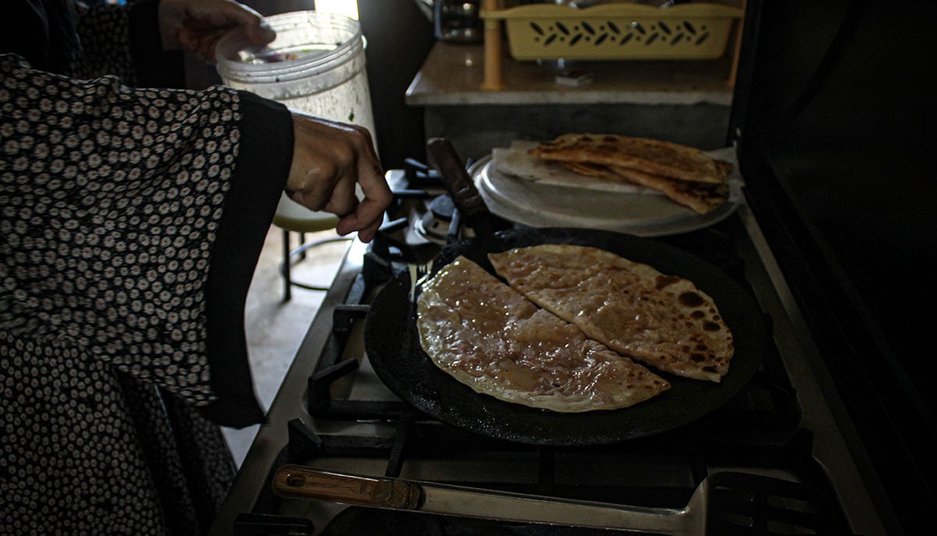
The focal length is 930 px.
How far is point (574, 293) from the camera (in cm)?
85.8
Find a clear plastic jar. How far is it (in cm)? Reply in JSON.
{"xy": [304, 66], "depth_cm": 102.5}
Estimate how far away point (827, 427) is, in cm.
71.8
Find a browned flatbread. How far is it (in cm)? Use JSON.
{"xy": [521, 347], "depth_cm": 79.5}
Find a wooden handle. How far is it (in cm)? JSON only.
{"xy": [345, 487], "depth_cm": 62.3}
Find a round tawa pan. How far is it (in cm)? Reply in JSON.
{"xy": [544, 423], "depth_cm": 68.5}
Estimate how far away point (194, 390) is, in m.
0.733
